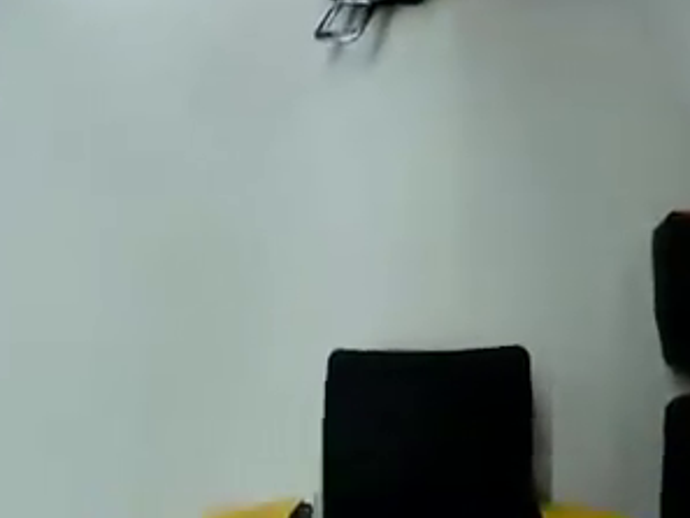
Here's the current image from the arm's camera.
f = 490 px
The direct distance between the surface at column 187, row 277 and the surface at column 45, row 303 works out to 3 inches.
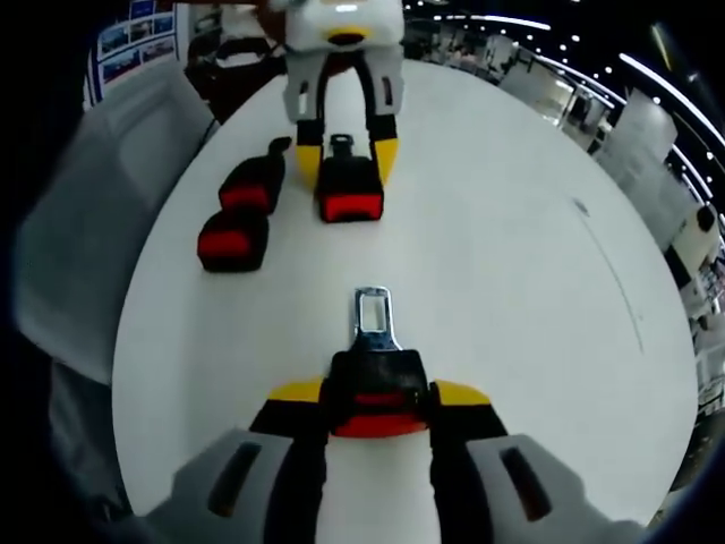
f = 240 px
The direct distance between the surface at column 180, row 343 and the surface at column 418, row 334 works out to 7 inches.
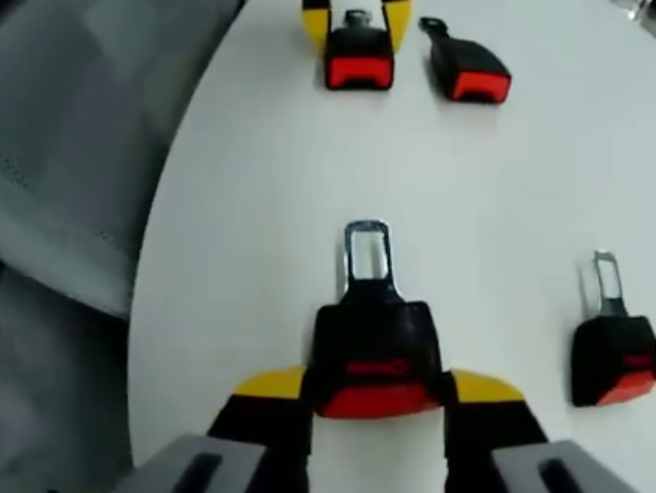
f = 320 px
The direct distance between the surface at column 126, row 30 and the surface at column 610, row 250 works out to 15 inches.
